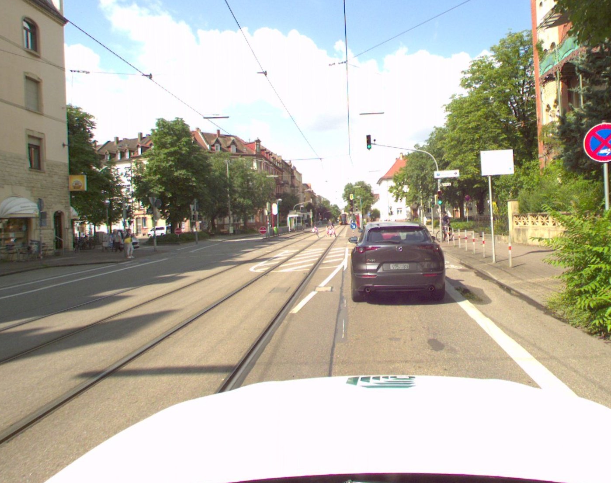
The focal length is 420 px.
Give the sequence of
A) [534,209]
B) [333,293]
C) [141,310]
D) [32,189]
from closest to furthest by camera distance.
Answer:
1. [141,310]
2. [333,293]
3. [534,209]
4. [32,189]

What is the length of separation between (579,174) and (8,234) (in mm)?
28167

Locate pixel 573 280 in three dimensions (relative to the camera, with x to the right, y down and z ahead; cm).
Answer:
(382, 56, 551)

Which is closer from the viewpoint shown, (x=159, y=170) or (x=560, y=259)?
(x=560, y=259)

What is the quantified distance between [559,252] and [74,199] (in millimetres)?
36851

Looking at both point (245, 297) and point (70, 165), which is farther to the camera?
point (70, 165)

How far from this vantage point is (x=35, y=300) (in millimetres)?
11850

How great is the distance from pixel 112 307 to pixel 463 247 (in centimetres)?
1470

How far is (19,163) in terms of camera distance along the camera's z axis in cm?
2657

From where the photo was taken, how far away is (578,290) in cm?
563

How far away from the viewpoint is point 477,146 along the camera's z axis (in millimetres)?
29444

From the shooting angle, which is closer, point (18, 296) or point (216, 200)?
point (18, 296)

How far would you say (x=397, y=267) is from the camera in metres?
7.42

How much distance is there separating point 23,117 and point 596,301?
30404mm

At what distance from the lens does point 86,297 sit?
11225mm

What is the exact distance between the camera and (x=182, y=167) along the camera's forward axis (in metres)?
47.7

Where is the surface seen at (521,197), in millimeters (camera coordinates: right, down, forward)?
(9495, -1855, 17078)

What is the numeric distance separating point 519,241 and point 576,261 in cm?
1399

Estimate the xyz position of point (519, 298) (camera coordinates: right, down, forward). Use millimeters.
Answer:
(4140, 1094, 7641)

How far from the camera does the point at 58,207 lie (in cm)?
2975

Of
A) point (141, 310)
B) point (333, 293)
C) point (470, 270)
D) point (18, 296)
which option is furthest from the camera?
point (18, 296)

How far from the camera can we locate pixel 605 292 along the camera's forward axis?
5.02 meters

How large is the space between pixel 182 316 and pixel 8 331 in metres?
2.73
